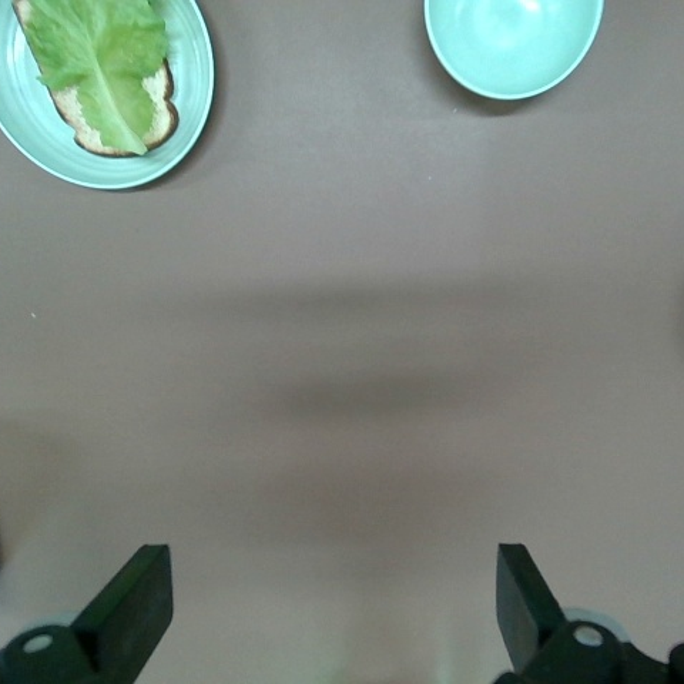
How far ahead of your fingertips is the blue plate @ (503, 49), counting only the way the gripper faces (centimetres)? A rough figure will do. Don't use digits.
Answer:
Thirty-two centimetres
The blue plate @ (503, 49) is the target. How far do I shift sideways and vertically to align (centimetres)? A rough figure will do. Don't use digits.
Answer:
Right: twelve centimetres / up: twenty-eight centimetres
